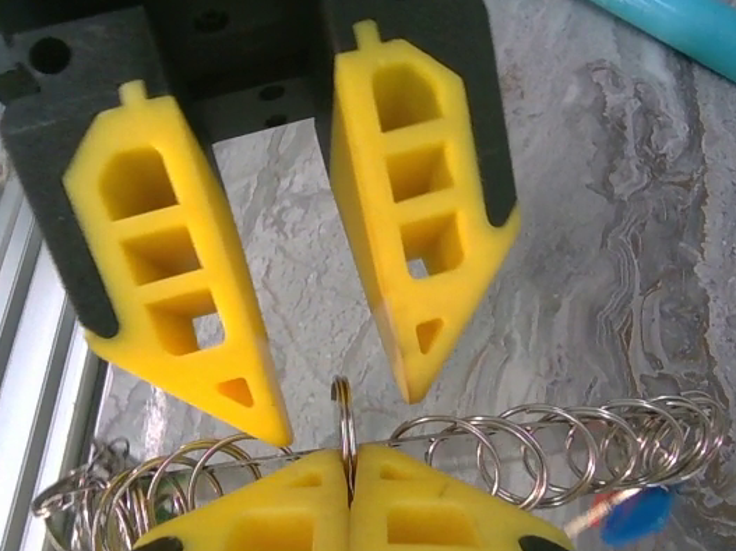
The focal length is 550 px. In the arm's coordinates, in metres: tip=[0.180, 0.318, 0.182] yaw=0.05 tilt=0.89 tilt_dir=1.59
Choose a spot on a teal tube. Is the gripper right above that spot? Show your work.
Teal tube: pixel (728, 41)
Where the gripper would land: (336, 510)
Error right in the picture ~ 0.237 m
Error up in the picture ~ 0.250 m
Picture right, in the arm's axes = (cos(yaw), sin(yaw)) = (cos(0.05), sin(0.05)) = (0.999, 0.050)
Picture up, in the arm's axes = (-sin(yaw), cos(yaw)) = (-0.050, 0.999)
Move = error right * picture right + error up * picture up = 0.237 * (0.999, 0.050) + 0.250 * (-0.050, 0.999) = (0.224, 0.262) m
Goal = tip + move = (0.180, 0.318) + (0.224, 0.262) = (0.404, 0.580) m
Length of the move = sqrt(0.224**2 + 0.262**2) = 0.345 m
Lined up (within 0.02 m)? 0.345 >= 0.02, so no
